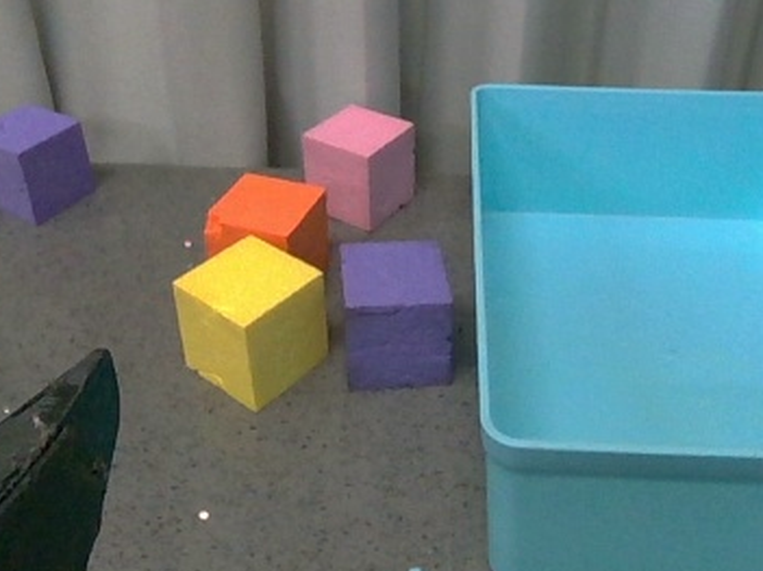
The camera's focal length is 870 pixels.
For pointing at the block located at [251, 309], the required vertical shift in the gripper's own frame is down.
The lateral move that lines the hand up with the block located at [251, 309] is 8 cm to the left.
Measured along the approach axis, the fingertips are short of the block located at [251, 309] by 28 cm.
